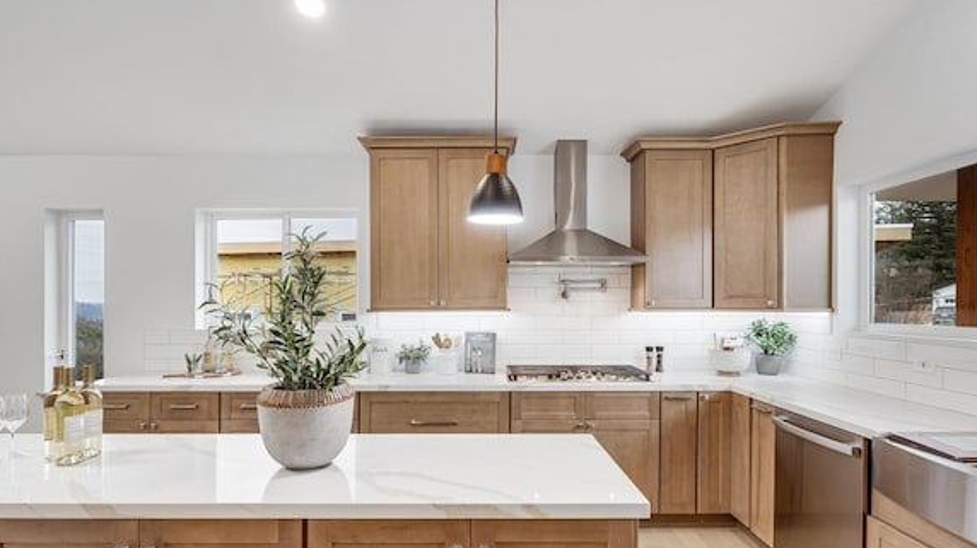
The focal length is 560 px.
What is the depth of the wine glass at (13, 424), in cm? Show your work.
Edges: (15, 393), (12, 455)
True size: about 18.8 cm
Apparent size = sqrt((15 - 12)^2 + (455 - 393)^2) = 62 px
Distance = focal length * true size / apparent size = 560 * 18.8 / 62 = 169.8 cm
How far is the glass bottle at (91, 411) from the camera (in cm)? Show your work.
Edges: (90, 364), (96, 457)
True size: about 28.6 cm
Apparent size = sqrt((96 - 90)^2 + (457 - 364)^2) = 93 px
Distance = focal length * true size / apparent size = 560 * 28.6 / 93 = 172.2 cm
